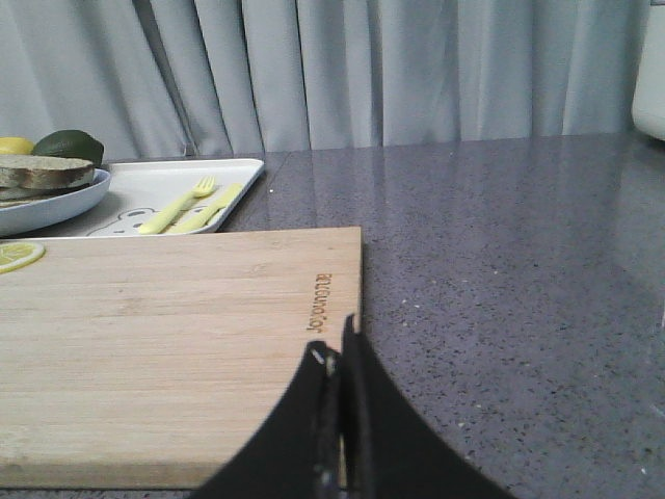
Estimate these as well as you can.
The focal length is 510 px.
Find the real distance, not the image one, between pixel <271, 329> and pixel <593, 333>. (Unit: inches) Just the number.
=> 7.1
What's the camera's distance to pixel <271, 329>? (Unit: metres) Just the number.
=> 0.283
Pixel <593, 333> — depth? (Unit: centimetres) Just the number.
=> 28.7
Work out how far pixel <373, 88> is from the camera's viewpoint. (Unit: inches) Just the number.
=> 29.0
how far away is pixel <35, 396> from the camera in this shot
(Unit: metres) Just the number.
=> 0.245
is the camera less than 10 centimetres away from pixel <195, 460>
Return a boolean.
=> false
